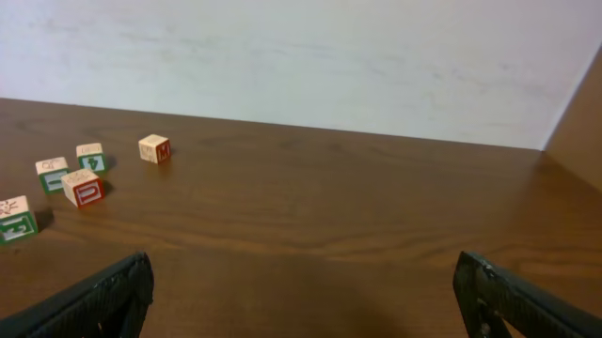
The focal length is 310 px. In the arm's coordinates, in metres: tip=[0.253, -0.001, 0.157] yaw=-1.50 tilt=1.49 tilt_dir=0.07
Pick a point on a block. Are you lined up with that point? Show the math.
Block: at (51, 168)
Where the gripper would land, going straight down: below the image
Gap right in the image: about -0.290 m
Gap up in the image: about 0.248 m
Image right, in the arm's axes = (cos(yaw), sin(yaw)) = (cos(-1.50), sin(-1.50)) = (0.071, -0.997)
Image up, in the arm's axes = (-sin(yaw), cos(yaw)) = (0.997, 0.071)
Move = gap right * image right + gap up * image up = -0.290 * (0.071, -0.997) + 0.248 * (0.997, 0.071) = (0.227, 0.307) m
Target = tip + move = (0.253, -0.001) + (0.227, 0.307) = (0.480, 0.306) m
Length of the move = sqrt(0.227^2 + 0.307^2) = 0.382 m
Lined up (within 0.02 m)? 0.382 >= 0.02, so no
